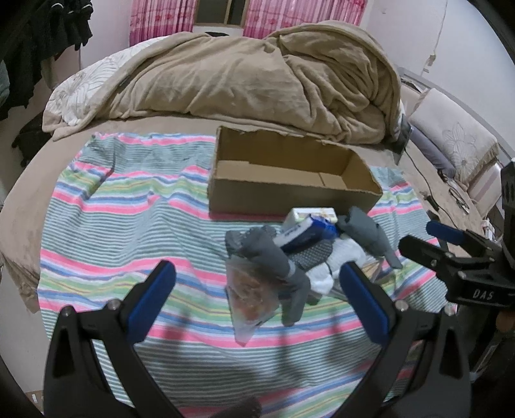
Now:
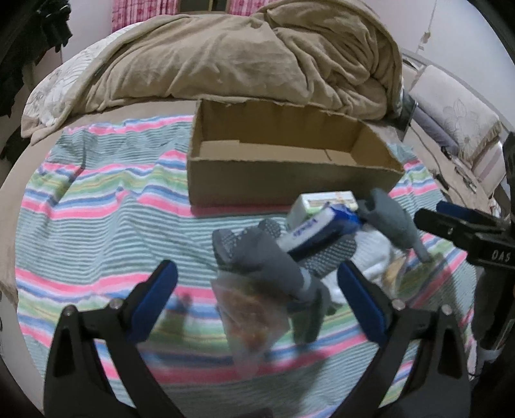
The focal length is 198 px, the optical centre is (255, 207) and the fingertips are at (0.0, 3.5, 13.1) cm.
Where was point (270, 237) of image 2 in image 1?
[269, 236]
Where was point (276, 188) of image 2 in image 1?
[275, 203]
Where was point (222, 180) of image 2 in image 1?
[236, 194]
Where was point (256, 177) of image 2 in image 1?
[261, 193]
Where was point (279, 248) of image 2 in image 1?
[274, 244]
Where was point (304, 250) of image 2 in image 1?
[292, 247]
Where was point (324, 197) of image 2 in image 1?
[311, 211]
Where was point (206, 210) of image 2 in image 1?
[221, 215]
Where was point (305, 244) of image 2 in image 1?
[292, 242]
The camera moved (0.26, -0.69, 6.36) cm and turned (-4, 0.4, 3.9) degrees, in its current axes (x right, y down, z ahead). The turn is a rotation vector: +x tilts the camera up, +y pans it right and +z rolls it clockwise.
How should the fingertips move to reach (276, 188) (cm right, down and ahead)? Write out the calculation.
In image 1: (275, 203)
Lens distortion: small
Corrected for the turn = (275, 203) rotated by (4, -0.4, -3.9) degrees = (273, 188)
Parallax in x = 273 - 276 = -3 px, too small to triangulate
Estimated depth ≈ 18.6 cm
Right of the camera = (x - centre x) × depth / focal length = (276 - 255) × 18.6 / 198 = 2.0 cm
Down from the camera = (y - centre y) × depth / focal length = (188 - 207) × 18.6 / 198 = -1.8 cm
From the fingertips = (right, down, depth) - fingertips = (2.0, -1.8, 18.6) - (0.0, 3.5, 13.1) = (2.0, -5.3, 5.5) cm
Would the fingertips close on that exact spot? no
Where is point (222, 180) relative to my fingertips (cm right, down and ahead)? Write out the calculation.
In image 1: (236, 194)
Lens distortion: small
Corrected for the turn = (236, 194) rotated by (4, -0.4, -3.9) degrees = (233, 181)
Parallax in x = 233 - 222 = 11 px
Pixels from centre = 233 - 255 = -22 px
Depth = (focal length × move right - pixels from centre × move ahead) / parallax = (198 × 0.26 - (-22) × 6.36) / 11 = (51.48 - (-139.92)) / 11 = 191.4 / 11 = 17.4 cm
Right of the camera = (x - centre x) × depth / focal length = (222 - 255) × 17.4 / 198 = -2.9 cm
Down from the camera = (y - centre y) × depth / focal length = (180 - 207) × 17.4 / 198 = -2.4 cm
From the fingertips = (right, down, depth) - fingertips = (-2.9, -2.4, 17.4) - (0.0, 3.5, 13.1) = (-2.9, -5.9, 4.3) cm
Would the fingertips close on that exact spot? no
